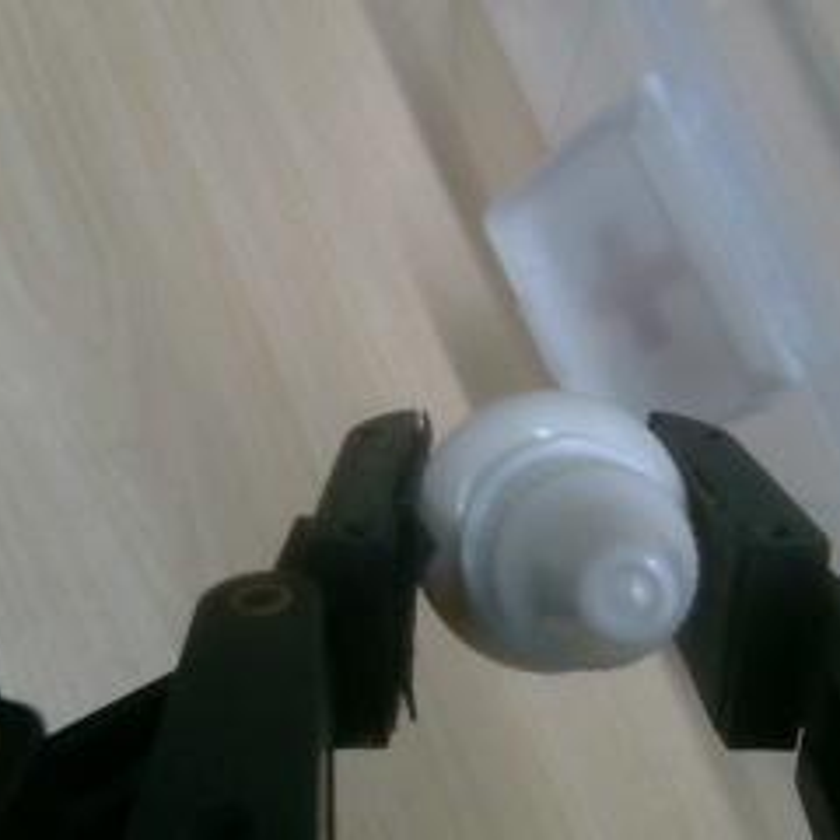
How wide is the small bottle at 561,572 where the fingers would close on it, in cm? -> 2.7cm, roughly.
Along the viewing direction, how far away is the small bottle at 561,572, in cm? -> The depth is 7.0cm.
